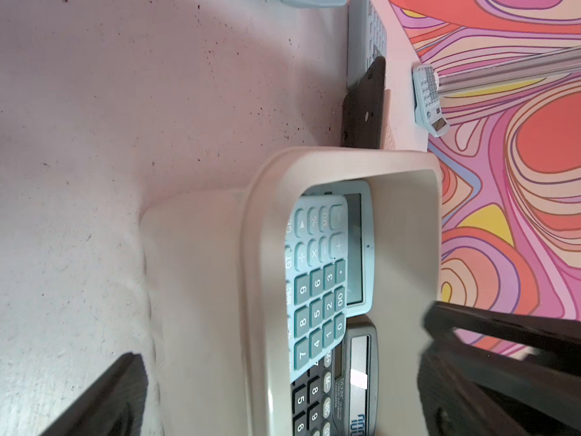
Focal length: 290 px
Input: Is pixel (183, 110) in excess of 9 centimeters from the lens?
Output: yes
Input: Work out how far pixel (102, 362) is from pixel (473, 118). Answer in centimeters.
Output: Around 83.6 centimeters, point to point.
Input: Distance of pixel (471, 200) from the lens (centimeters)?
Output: Around 68.9 centimeters.
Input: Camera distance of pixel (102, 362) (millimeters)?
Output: Approximately 189 millimeters.
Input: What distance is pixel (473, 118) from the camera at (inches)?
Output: Depth: 27.8 inches.
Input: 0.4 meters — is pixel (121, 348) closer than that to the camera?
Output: yes
